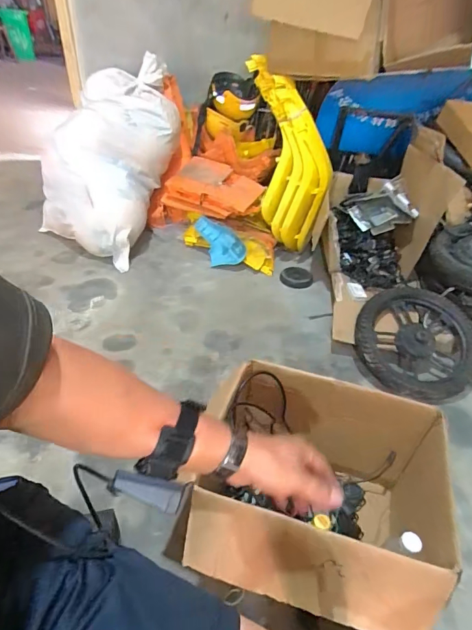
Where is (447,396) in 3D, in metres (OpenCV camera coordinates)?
(0.614, 0.236, 1.132)

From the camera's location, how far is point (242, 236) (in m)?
1.682

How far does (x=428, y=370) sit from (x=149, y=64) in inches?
67.59

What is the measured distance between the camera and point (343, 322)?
1283 mm

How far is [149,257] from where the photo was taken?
5.845 ft

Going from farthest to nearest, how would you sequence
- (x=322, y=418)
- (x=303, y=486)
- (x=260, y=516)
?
(x=322, y=418), (x=260, y=516), (x=303, y=486)

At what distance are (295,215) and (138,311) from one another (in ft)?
2.416

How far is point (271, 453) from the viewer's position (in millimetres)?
419

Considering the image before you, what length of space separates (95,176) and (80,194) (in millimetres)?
90

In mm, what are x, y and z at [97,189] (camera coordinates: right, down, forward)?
(-521, -473, 1547)

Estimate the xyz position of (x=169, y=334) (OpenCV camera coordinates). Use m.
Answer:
(-0.220, 0.066, 1.322)

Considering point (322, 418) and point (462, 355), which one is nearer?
point (322, 418)

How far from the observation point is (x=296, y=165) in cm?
160.7

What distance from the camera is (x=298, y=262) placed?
1720 mm

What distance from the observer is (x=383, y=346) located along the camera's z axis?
123.1 centimetres

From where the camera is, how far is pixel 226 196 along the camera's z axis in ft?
5.456

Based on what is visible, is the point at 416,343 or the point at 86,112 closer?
the point at 416,343

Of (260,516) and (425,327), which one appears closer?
(260,516)

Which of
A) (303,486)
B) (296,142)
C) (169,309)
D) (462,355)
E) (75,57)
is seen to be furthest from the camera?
(75,57)

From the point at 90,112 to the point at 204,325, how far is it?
950 mm

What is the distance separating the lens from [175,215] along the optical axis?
180.6 cm

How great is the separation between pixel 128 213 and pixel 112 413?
1.377 m

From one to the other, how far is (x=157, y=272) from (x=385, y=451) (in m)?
1.162
